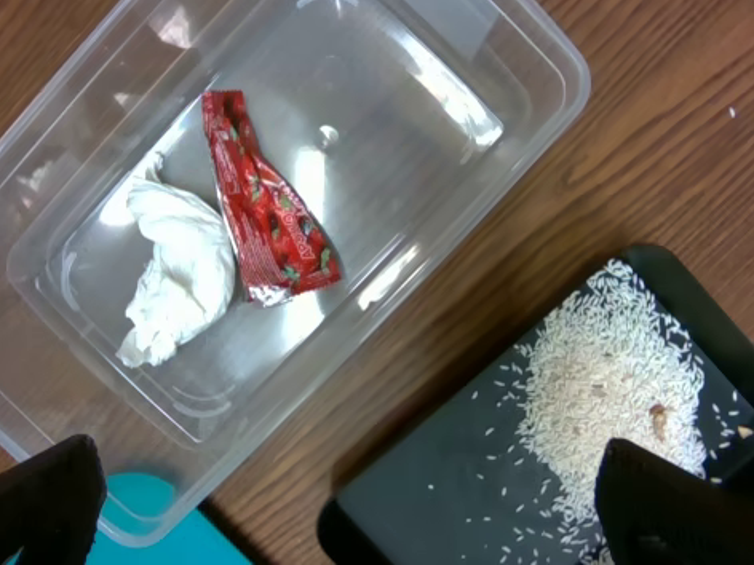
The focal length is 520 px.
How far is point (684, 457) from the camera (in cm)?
34.2
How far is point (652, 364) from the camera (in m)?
0.337
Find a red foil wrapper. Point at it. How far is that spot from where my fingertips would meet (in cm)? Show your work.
Where the fingertips would meet: pixel (345, 465), depth ≈ 9.5 cm
Red foil wrapper: pixel (285, 251), depth ≈ 31.4 cm
Forward = object depth − fingertip depth = 31.4 − 9.5 = 21.9 cm
Right of the fingertips ≈ -3.7 cm
Down from the fingertips ≈ -4.9 cm
Straight-line distance = √(forward² + right² + down²) = √(21.9² + (-3.7)² + (-4.9)²) = 22.7 cm
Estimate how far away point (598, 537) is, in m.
0.348
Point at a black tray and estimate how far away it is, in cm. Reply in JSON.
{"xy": [406, 516], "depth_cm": 35.3}
